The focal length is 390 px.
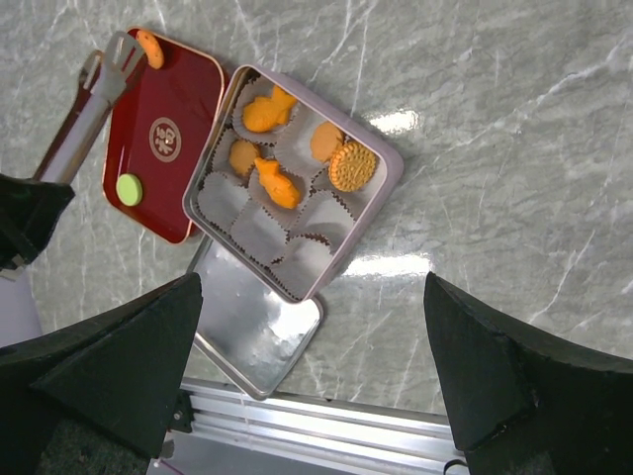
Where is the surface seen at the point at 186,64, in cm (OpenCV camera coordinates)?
(-16.3, -20.3, 46.1)

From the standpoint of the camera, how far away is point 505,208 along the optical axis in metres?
0.35

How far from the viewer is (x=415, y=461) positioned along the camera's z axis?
442 mm

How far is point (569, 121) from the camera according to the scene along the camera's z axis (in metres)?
0.31

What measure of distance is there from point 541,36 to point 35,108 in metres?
0.70

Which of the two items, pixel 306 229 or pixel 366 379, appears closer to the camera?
pixel 306 229

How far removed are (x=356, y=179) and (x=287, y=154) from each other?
0.08 metres

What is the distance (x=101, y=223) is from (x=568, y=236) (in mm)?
614

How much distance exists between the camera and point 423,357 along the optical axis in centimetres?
41.1

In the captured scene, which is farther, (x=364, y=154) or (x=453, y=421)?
(x=364, y=154)

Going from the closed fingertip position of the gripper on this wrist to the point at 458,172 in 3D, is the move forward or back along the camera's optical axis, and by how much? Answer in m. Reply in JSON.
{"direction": "forward", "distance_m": 0.208}

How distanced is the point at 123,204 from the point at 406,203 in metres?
0.41

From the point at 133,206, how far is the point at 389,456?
18.63 inches

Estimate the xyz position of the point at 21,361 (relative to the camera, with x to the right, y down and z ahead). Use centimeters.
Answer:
(-5.2, 2.2, 6.7)

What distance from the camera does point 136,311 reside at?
0.337 feet

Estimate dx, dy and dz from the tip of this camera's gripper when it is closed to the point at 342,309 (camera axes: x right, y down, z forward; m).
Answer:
(0.027, 0.065, 0.293)

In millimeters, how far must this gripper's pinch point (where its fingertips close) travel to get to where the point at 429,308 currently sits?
45

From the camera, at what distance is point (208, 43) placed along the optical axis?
0.44 m

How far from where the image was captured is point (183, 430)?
1.963ft

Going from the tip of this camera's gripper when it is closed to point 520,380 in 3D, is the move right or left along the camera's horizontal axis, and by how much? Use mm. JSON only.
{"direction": "right", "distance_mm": 43}

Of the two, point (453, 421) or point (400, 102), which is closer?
point (453, 421)

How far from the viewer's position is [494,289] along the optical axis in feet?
1.20

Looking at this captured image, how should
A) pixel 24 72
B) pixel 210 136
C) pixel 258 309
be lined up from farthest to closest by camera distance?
pixel 24 72
pixel 258 309
pixel 210 136

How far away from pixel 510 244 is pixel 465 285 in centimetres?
5.7

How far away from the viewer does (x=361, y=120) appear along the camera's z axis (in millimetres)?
386

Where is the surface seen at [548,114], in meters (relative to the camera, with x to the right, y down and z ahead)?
(0.185, -0.100, 0.317)

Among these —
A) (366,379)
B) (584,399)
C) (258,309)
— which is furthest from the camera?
(258,309)
